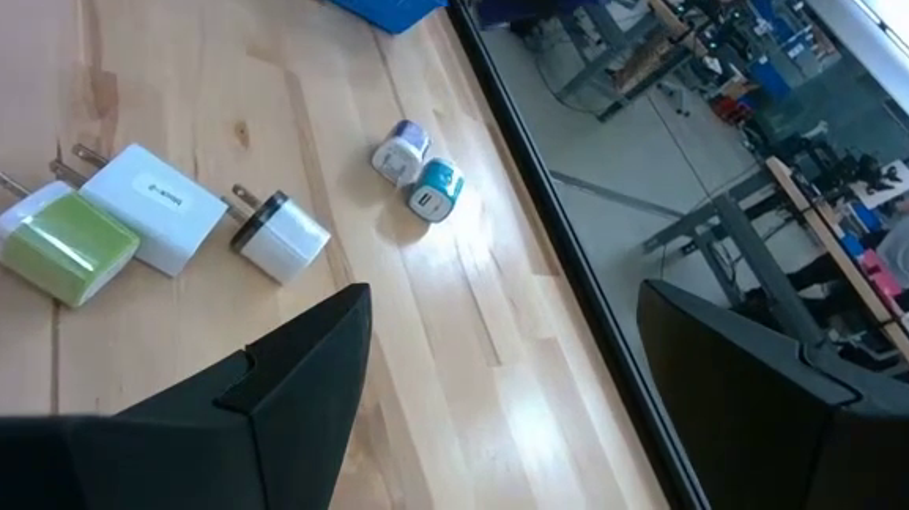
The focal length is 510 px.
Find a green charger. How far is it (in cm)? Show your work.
Pixel: (57, 241)
Edge pixels: (17, 273), (75, 192)
Size in the image = √((75 − 17)² + (273 − 192)²) = 100 px
Real size ≈ 3.3 cm
Depth = focal length × real size / size in the image = 510 × 3.3 / 100 = 16.8 cm
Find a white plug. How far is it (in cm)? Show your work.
Pixel: (281, 240)
Edge pixels: (244, 255), (291, 200)
Size in the image = √((291 − 244)² + (255 − 200)²) = 72 px
Real size ≈ 3.4 cm
Depth = focal length × real size / size in the image = 510 × 3.4 / 72 = 24.1 cm
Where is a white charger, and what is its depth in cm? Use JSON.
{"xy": [137, 188], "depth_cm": 20.7}
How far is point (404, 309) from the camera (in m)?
0.303
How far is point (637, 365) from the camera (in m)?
0.419
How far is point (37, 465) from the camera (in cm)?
3.4
